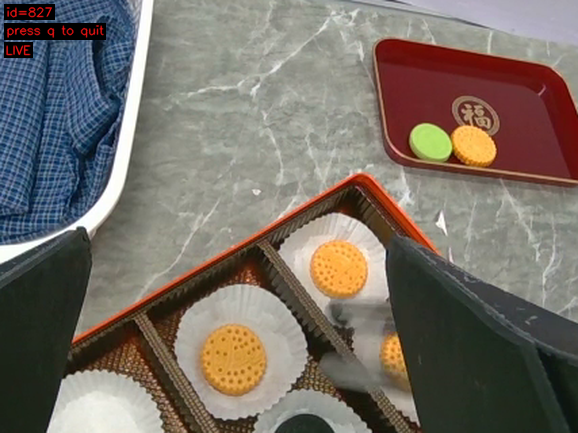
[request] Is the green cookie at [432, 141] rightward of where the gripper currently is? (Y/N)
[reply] Y.
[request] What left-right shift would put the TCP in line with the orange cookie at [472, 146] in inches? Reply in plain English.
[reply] About 9 inches to the right.
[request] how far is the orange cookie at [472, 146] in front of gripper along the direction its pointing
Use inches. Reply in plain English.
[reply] 11 inches more.
